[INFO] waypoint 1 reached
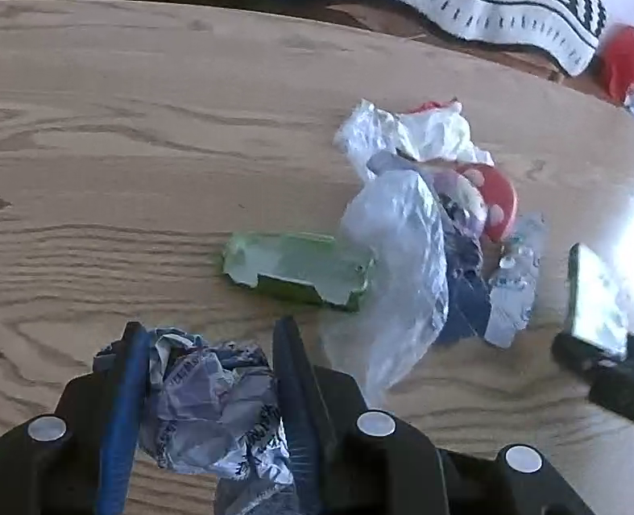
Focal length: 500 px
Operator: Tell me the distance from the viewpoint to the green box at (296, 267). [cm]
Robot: 25.0 cm.
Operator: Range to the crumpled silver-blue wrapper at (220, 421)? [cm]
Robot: 10.7 cm.
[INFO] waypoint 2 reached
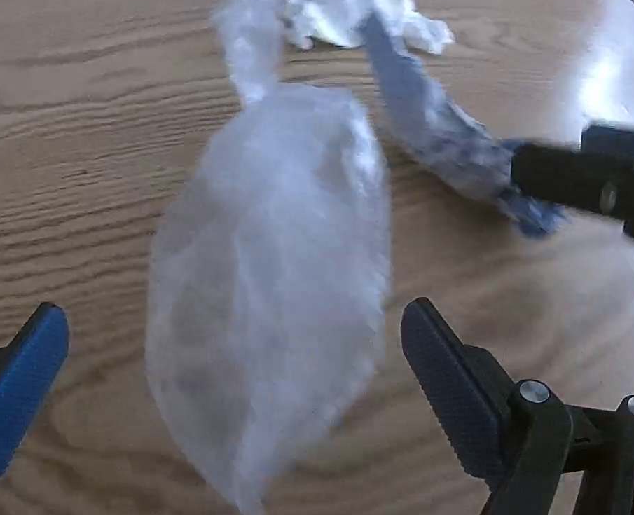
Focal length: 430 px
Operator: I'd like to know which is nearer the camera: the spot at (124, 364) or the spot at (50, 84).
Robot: The spot at (124, 364).
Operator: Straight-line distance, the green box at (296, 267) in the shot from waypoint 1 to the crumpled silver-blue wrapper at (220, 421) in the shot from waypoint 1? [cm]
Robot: 14.7 cm.
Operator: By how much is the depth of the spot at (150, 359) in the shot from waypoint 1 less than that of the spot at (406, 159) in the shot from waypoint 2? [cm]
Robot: 8.5 cm.
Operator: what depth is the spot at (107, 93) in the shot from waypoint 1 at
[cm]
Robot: 32.4 cm.
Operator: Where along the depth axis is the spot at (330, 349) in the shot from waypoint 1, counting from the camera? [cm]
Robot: 24.8 cm.
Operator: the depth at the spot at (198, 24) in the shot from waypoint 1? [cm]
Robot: 41.6 cm.
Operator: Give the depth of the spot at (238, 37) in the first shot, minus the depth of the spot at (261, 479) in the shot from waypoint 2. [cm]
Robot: 29.3 cm.
